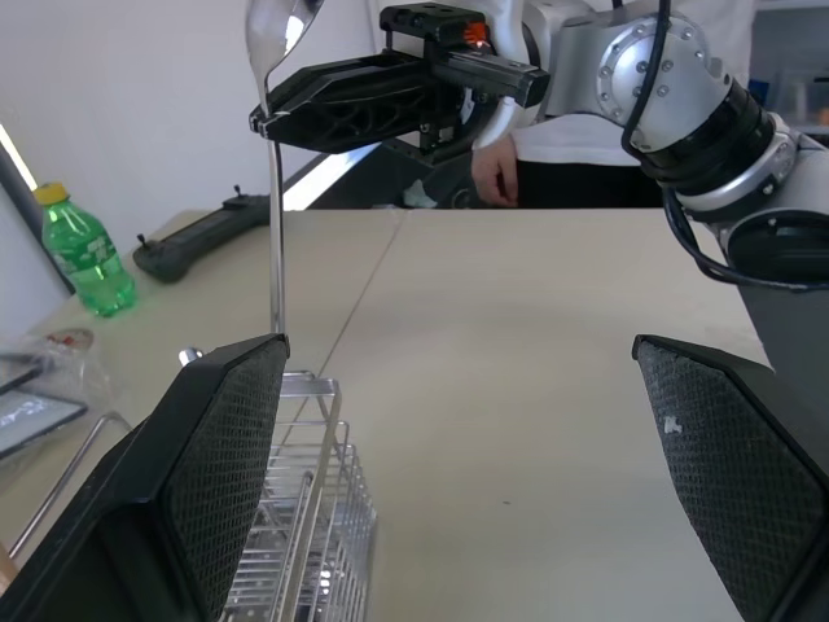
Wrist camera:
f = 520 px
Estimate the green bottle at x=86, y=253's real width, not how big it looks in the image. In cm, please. ~6.2 cm
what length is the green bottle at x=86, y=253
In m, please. ~0.159 m
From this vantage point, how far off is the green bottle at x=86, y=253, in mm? ~566 mm
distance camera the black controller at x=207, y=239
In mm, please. ~692 mm
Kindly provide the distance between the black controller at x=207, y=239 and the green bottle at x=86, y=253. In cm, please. ~15.6 cm
